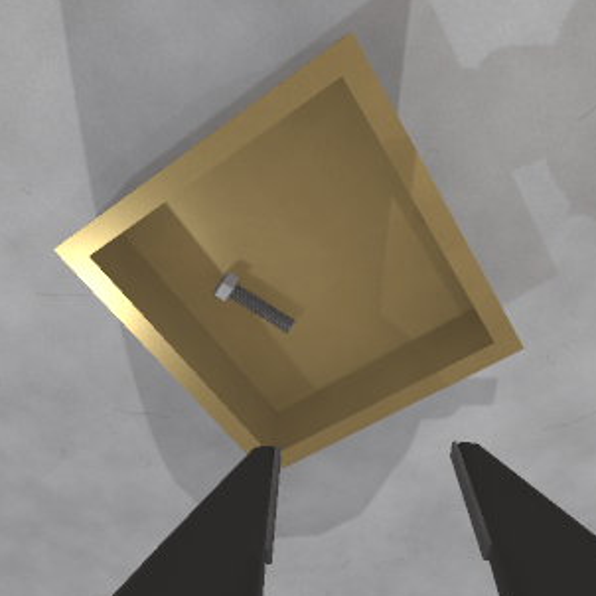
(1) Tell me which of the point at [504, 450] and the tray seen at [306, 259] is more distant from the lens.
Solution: The point at [504, 450].
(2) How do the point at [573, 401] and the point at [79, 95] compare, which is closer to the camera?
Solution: The point at [79, 95].
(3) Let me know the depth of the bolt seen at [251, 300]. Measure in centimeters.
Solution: 17.8 cm.
